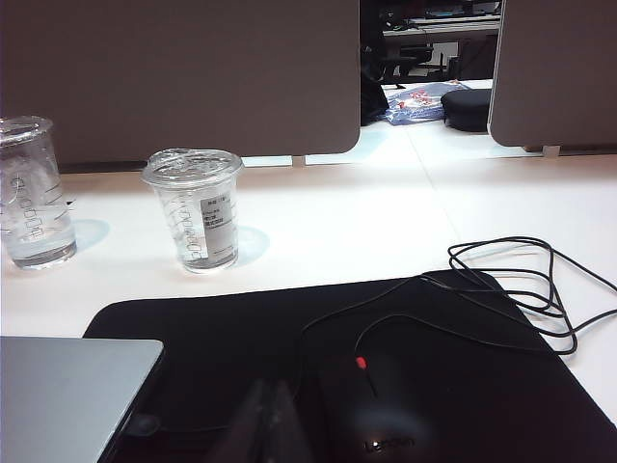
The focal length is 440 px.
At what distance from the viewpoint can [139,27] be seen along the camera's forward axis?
63.3 centimetres

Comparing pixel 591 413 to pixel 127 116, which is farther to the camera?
pixel 127 116

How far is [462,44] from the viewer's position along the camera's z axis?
293.8cm

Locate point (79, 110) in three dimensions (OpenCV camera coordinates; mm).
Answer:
(-370, -189, 696)

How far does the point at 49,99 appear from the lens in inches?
27.06

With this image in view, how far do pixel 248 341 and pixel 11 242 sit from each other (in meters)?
0.29

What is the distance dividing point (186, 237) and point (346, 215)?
210 millimetres

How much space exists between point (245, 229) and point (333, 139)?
0.26 m

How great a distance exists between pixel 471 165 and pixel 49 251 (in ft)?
1.92

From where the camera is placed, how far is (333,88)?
67.0cm

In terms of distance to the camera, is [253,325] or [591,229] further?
[591,229]

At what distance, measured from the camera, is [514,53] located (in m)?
0.62

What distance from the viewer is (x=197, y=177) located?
1.279 feet

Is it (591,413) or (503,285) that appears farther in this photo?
(503,285)

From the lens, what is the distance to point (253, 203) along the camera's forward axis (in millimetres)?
602

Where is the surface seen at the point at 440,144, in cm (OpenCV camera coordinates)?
(22.8, -15.6, 79.6)

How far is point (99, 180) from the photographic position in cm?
71.1
